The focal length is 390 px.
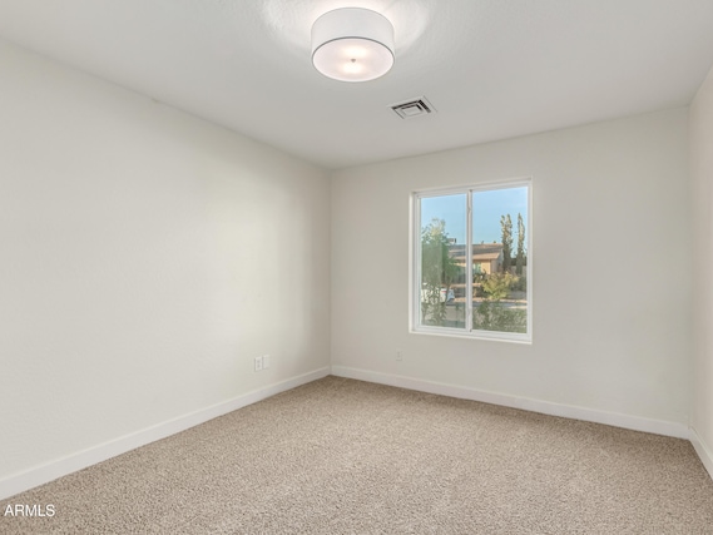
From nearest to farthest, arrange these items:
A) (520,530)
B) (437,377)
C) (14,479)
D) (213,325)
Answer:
(520,530)
(14,479)
(213,325)
(437,377)

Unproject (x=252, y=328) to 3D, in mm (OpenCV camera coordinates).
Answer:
(-982, 581, 3731)

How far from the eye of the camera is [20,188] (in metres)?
2.26

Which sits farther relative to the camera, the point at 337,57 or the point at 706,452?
the point at 706,452

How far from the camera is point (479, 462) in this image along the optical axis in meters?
2.52

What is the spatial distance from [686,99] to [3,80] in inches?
171

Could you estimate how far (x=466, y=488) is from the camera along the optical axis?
2235 millimetres

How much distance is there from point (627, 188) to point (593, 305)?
0.97m

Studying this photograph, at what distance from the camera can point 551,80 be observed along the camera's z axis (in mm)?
2518

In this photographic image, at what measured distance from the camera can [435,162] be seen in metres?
4.04

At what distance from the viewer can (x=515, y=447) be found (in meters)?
2.73

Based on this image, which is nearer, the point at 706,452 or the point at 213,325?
the point at 706,452

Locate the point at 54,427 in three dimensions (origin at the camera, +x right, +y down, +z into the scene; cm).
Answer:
(-180, 96, 238)

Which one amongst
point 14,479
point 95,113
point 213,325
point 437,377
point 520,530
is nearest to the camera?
point 520,530

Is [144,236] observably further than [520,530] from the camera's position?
Yes

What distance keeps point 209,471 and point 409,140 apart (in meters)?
3.10

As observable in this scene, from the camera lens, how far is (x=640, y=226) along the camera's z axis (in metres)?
3.00

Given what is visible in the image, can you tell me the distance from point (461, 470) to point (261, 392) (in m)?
2.07

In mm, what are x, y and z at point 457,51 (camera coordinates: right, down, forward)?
(581, -1229, 2217)

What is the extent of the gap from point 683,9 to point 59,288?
367cm

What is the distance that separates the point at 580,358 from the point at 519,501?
1.60 meters

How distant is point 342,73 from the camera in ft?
6.95

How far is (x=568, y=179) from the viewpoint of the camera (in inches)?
130
